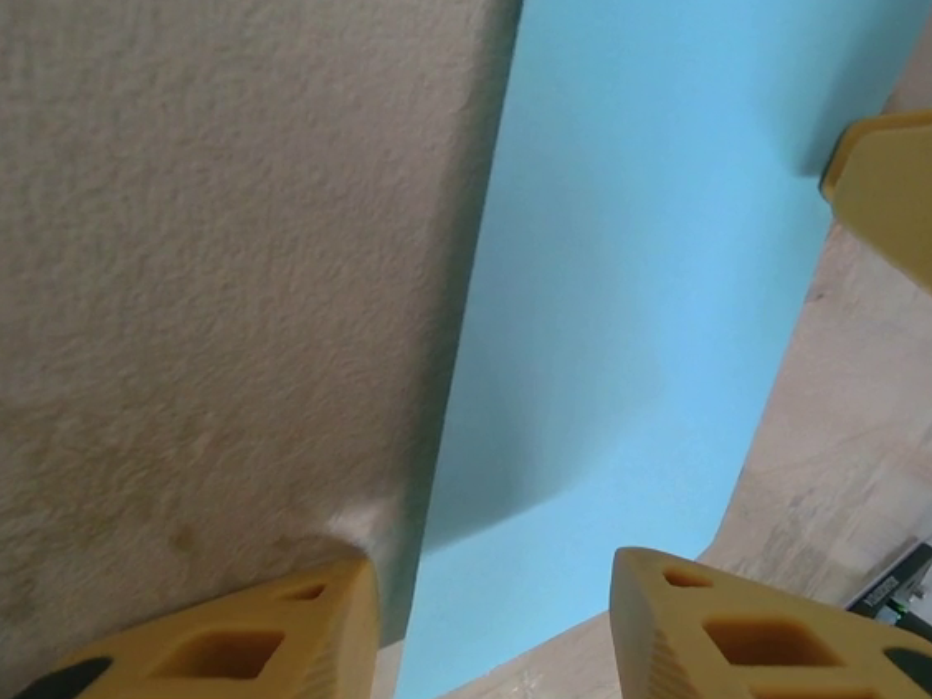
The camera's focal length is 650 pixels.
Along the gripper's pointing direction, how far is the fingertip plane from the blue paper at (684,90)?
Approx. 26 millimeters.
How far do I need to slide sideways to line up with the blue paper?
27 millimeters right.
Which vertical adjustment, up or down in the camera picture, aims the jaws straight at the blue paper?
Up.
